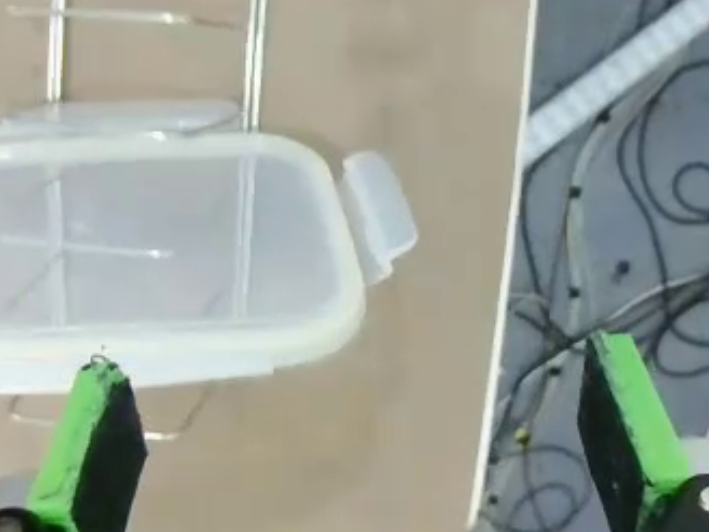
extra camera distance the spot at (694, 423) compared to the spot at (421, 429): 1010 mm
measured distance the spot at (421, 429) to the floor at pixel (701, 95): 1083 mm
the floor at pixel (701, 95) range from camera: 1235 mm
measured depth of the spot at (231, 352): 220 mm
estimated depth of the spot at (707, 98): 1236 mm
the spot at (604, 201) z-depth: 1292 mm
Distance (the spot at (697, 511), the spot at (445, 406)): 295 mm
